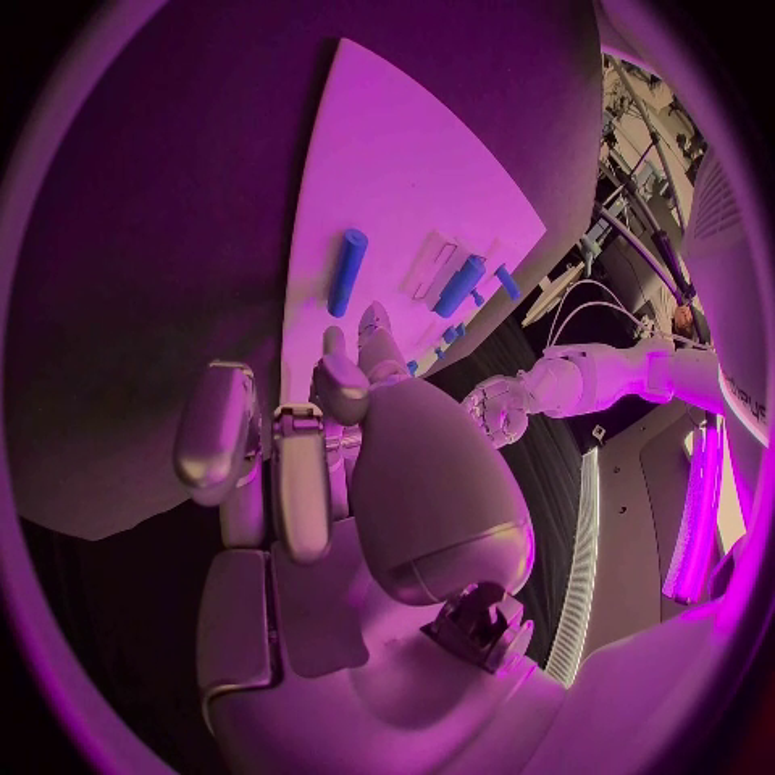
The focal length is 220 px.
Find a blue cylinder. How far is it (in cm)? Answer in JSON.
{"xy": [354, 246], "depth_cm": 10.6}
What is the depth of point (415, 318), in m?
0.26
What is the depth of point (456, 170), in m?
0.11
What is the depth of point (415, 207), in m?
0.12
